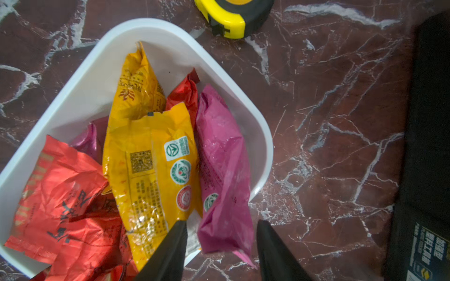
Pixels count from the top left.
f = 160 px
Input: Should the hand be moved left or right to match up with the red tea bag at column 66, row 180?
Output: left
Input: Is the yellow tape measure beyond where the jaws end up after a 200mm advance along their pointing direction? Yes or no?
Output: no
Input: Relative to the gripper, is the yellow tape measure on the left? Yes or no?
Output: no
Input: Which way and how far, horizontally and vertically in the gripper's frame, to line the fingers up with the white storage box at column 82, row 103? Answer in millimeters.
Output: left 122 / up 51
